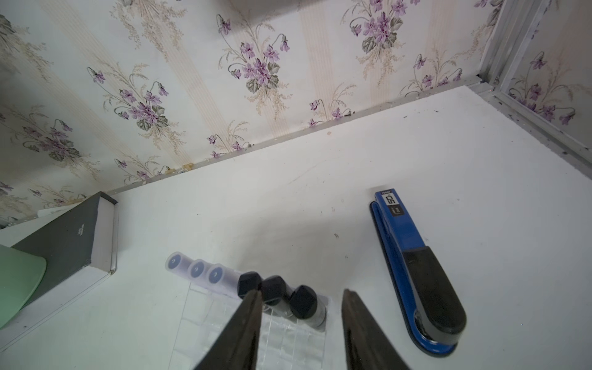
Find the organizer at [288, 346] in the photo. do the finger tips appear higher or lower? higher
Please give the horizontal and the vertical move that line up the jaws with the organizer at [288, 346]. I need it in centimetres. 1.1 cm left and 15.2 cm down
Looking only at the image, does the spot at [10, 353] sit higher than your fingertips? no
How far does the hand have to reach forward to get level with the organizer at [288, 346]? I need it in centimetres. 6.1 cm
